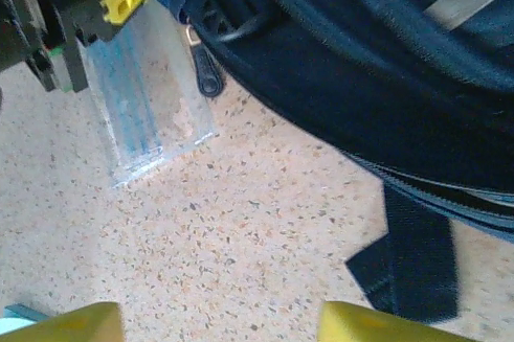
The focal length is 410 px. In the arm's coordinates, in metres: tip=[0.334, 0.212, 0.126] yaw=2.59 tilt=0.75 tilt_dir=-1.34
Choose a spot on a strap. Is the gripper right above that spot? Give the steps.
Strap: at (404, 272)
Going straight down, the gripper lands at: (354, 256)
Offset right in the picture ≈ 0.021 m
Offset up in the picture ≈ -0.006 m
Picture right, in the arm's axes = (cos(yaw), sin(yaw)) = (cos(2.59), sin(2.59)) = (-0.852, 0.524)
Picture up, in the arm's axes = (-sin(yaw), cos(yaw)) = (-0.524, -0.852)
Move = offset right × picture right + offset up × picture up = 0.021 × (-0.852, 0.524) + (-0.006) × (-0.524, -0.852) = (-0.015, 0.016) m
Target = tip + move = (0.334, 0.212) + (-0.015, 0.016) = (0.319, 0.228) m
Distance to move = √((-0.015)² + 0.016²) = 0.022 m
Lined up (within 0.02 m)? 0.022 ≥ 0.02, so no
